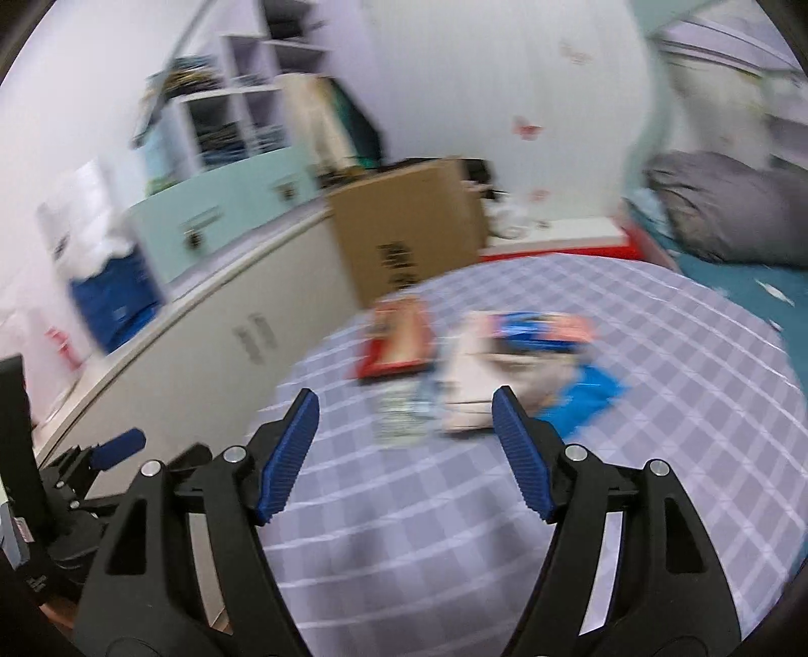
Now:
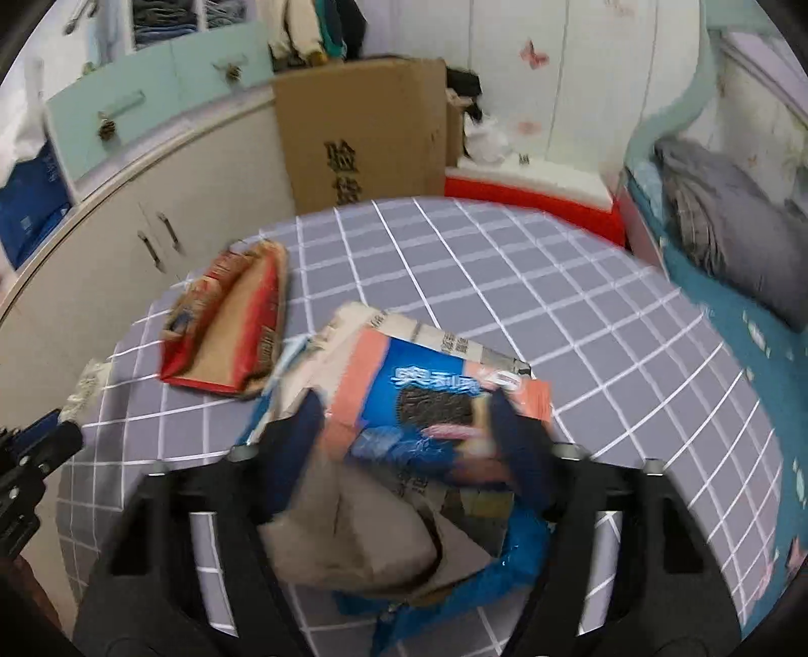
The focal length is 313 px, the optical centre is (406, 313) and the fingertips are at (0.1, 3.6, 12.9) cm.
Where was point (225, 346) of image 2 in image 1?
[409, 342]
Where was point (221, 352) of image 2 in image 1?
[407, 345]
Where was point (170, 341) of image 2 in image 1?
[378, 339]
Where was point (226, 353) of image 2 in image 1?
[410, 344]
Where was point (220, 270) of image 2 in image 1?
[391, 310]
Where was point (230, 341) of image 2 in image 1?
[410, 339]
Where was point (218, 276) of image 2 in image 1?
[394, 309]
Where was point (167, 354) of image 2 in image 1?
[374, 349]
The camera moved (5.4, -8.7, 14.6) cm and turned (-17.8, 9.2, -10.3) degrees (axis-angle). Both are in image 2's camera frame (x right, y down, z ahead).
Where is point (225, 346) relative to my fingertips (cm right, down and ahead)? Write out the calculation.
Match in image 1: (409, 342)
Lens distortion: too large to triangulate
Depth by eye ~ 14.5 cm
Right of the camera ~ -9.5 cm
Down from the camera ~ 1.8 cm
From the fingertips = (right, down, depth) - fingertips = (-9.5, 1.8, 14.5) - (0.1, 3.6, 12.9) = (-9.6, -1.8, 1.6) cm
Would the fingertips close on that exact spot? no
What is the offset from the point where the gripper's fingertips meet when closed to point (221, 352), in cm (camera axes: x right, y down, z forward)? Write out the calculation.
Match in image 1: (407, 345)
Lens distortion: too large to triangulate
Depth by eye ~ 14.4 cm
Right of the camera ~ -9.8 cm
Down from the camera ~ 2.1 cm
From the fingertips = (right, down, depth) - fingertips = (-9.8, 2.1, 14.4) - (0.1, 3.6, 12.9) = (-9.9, -1.5, 1.5) cm
Would the fingertips close on that exact spot? no
